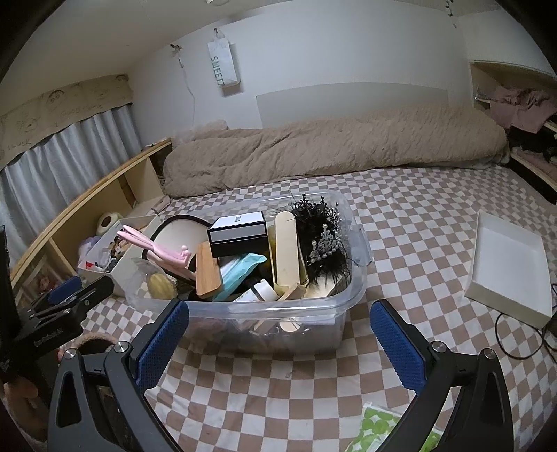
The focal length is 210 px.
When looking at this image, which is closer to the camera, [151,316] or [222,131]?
[151,316]

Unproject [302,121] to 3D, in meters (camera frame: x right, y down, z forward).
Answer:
(0.121, -0.637, 1.037)

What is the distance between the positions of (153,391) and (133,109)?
1.646 m

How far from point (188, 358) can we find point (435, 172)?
1087 millimetres

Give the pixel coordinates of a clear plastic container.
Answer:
(352,289)

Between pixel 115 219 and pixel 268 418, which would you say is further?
pixel 115 219

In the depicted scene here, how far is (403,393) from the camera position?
0.238 metres

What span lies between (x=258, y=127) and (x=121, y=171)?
2.575 feet

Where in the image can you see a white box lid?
(505, 264)

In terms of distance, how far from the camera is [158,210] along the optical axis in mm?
951

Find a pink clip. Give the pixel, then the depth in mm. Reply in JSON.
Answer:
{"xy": [157, 249], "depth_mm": 309}

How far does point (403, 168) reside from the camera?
81.2 cm

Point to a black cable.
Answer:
(515,356)

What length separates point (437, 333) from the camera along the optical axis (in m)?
0.297

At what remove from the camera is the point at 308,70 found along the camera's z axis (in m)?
0.881

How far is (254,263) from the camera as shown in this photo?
330mm

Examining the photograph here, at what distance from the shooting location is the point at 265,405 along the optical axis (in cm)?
28.1

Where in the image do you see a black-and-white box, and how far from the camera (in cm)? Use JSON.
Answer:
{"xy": [238, 231], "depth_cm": 33.3}

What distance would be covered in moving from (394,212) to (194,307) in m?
0.621

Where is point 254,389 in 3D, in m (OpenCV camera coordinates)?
(-0.046, 0.265, 0.310)

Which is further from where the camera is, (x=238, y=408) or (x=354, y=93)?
(x=354, y=93)

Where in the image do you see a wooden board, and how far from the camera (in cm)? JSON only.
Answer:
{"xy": [208, 273], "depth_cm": 33.0}

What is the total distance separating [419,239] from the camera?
1.638 feet
